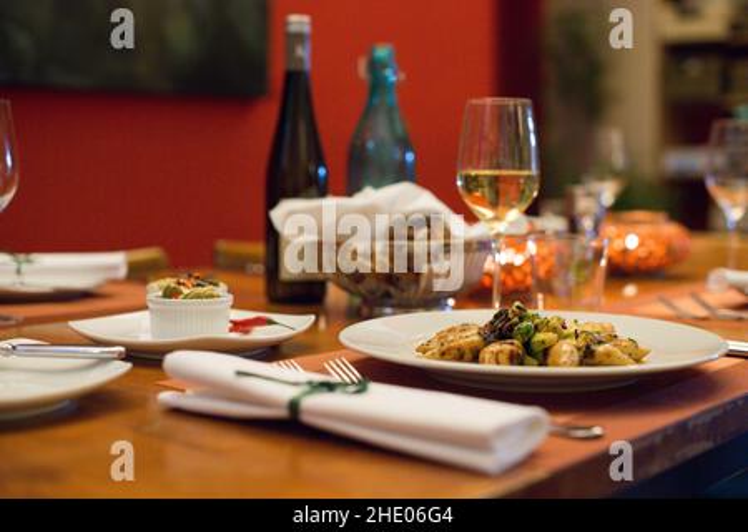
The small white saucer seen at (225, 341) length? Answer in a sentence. Physically, the small white saucer seen at (225, 341) is about 19.4 cm in length.
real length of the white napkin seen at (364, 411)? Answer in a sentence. The maximum extent of the white napkin seen at (364, 411) is roughly 22.9 cm.
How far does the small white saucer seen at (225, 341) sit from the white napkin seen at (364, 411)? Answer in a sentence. Between the white napkin seen at (364, 411) and the small white saucer seen at (225, 341), the distance is 26.6 cm.
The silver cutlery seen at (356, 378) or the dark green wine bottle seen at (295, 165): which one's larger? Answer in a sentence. Measured along its longest side, the larger of the silver cutlery seen at (356, 378) and the dark green wine bottle seen at (295, 165) is the dark green wine bottle.
